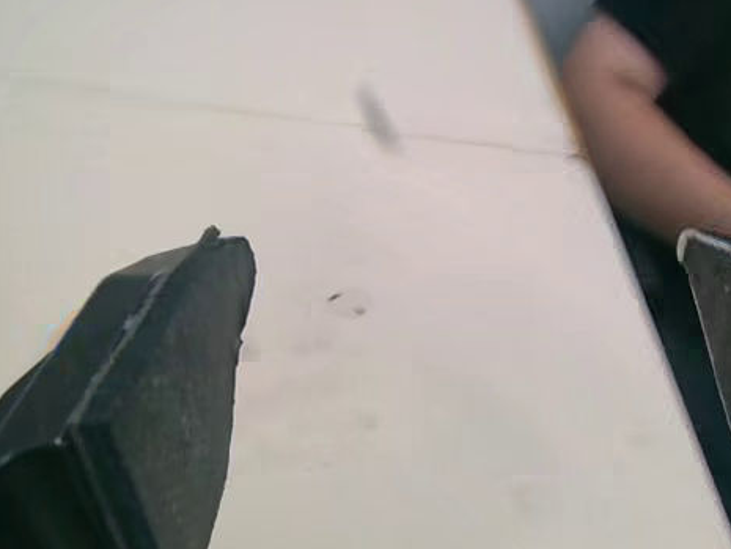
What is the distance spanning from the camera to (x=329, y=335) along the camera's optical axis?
0.242m

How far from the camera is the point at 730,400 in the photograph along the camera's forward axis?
8.3 cm

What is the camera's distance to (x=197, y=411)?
75mm

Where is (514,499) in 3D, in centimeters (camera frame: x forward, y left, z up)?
(20.3, -4.9, -7.4)

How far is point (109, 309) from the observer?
0.070 metres

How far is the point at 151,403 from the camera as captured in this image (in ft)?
0.210

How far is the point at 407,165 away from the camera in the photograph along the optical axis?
0.328m

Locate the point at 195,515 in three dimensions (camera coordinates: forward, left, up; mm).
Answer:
(74, 19, -28)

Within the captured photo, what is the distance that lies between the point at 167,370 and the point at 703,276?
0.078 metres

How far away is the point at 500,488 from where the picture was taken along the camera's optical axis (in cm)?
20.5

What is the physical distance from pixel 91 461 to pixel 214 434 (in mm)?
23

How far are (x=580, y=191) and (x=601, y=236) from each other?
0.126 feet

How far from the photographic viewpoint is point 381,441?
0.210 m

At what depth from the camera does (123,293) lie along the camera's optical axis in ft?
0.235

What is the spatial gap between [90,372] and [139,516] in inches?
0.58

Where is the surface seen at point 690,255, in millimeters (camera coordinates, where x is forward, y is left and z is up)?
(97, -53, 3)
